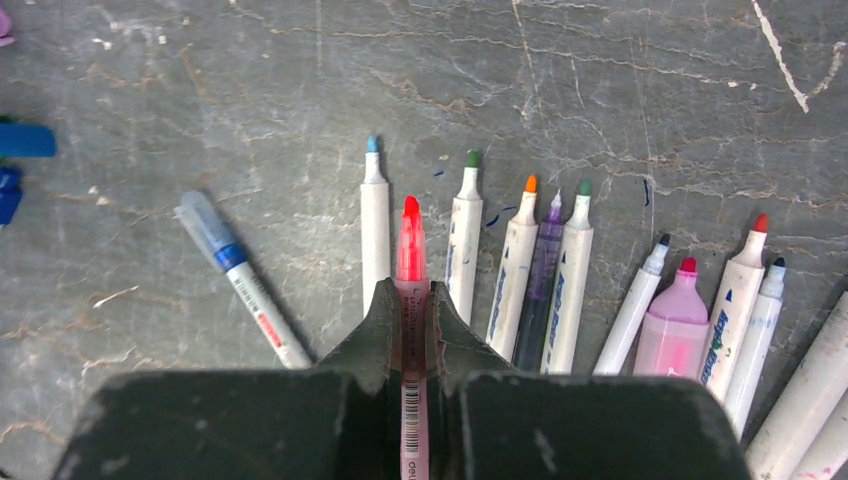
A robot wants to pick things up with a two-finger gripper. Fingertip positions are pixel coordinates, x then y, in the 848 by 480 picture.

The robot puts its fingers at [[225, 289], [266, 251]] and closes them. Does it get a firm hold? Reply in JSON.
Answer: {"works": true}

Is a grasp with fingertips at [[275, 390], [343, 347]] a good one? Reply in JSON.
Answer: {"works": false, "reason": "slips"}

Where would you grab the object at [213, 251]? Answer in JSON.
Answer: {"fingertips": [[226, 293], [272, 257]]}

